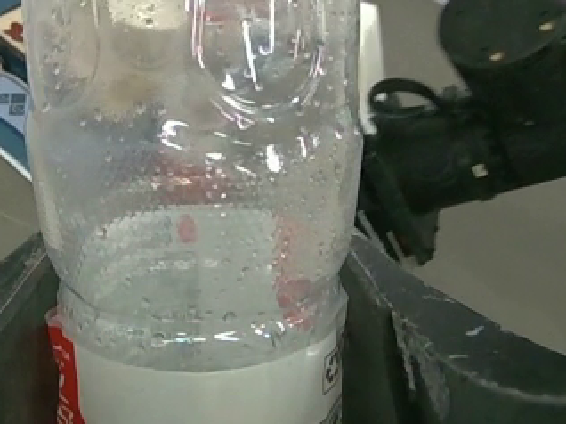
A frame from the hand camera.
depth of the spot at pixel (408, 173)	38 cm
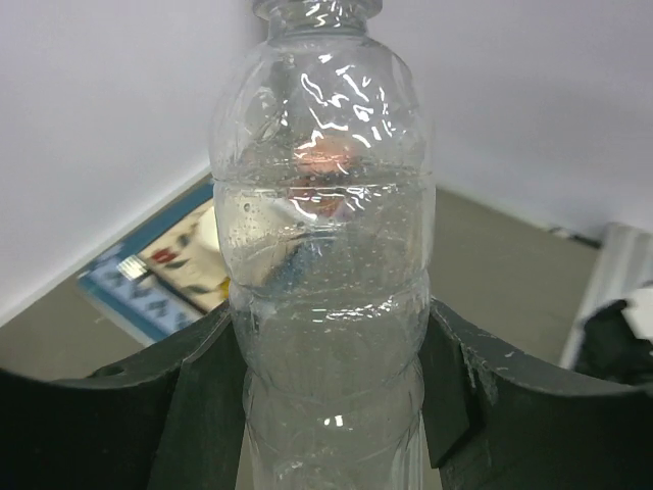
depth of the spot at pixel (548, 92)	59 cm
